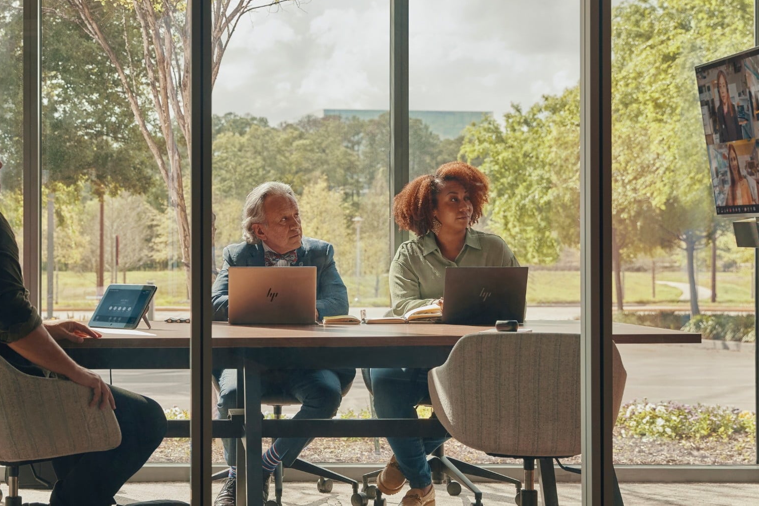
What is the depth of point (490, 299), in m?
2.805
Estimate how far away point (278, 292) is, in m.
2.781
